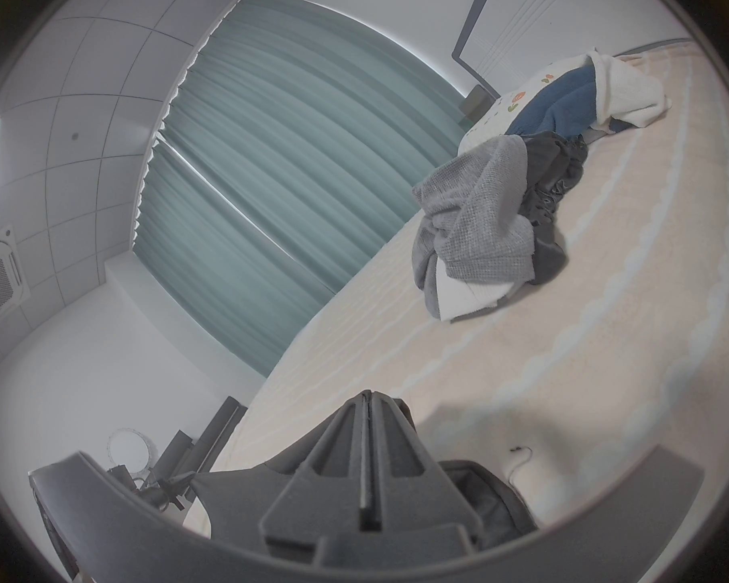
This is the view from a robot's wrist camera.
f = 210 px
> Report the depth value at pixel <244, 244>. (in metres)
1.62m
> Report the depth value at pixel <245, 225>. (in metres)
1.54m
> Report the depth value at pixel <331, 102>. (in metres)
1.09m
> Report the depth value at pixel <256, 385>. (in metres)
2.28m
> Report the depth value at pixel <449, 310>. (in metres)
0.22m
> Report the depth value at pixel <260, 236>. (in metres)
1.57m
